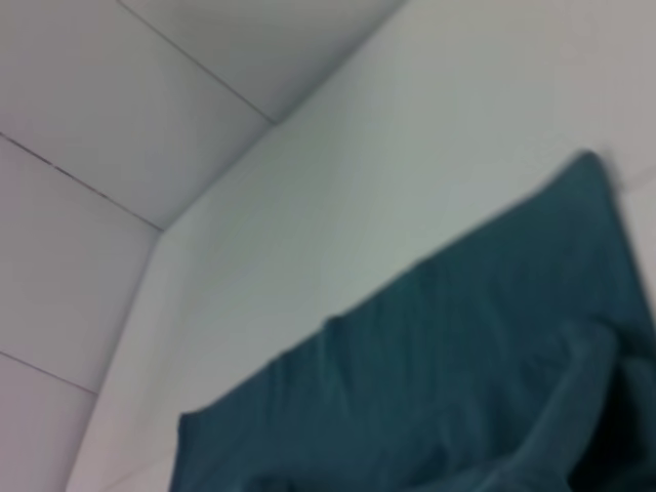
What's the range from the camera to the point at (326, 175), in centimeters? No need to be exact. ~80 cm.
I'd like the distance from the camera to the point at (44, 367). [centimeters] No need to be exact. ~105 cm.
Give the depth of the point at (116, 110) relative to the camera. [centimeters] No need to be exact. ~112 cm.
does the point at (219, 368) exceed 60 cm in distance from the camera Yes.
